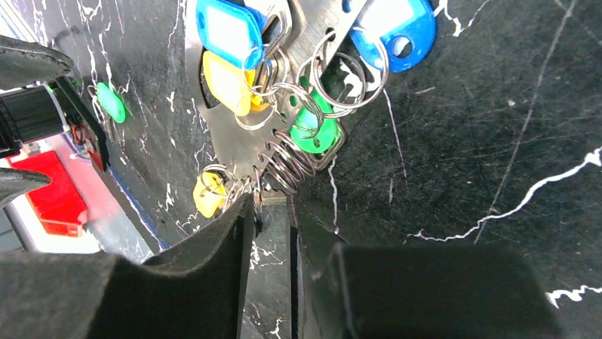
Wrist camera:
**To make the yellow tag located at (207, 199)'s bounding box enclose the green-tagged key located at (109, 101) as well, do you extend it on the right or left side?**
left

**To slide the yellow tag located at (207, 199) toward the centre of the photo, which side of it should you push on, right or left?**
left

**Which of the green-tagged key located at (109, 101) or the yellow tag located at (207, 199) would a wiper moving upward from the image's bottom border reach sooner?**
the yellow tag

